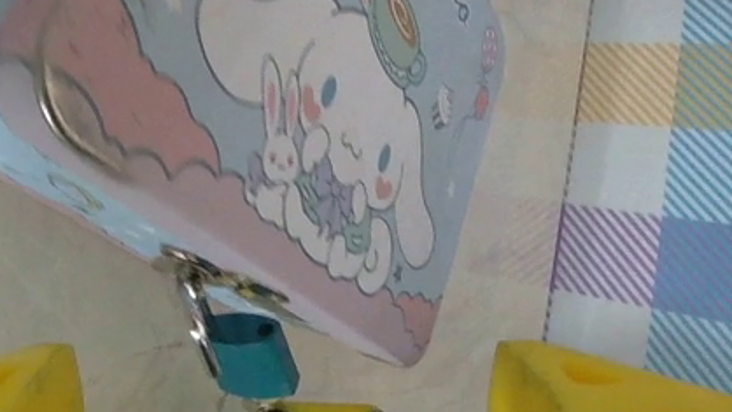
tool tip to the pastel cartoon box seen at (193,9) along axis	0.054 m
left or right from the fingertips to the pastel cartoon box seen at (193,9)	left
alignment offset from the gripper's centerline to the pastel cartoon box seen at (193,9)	left 0.016 m; up 0.035 m
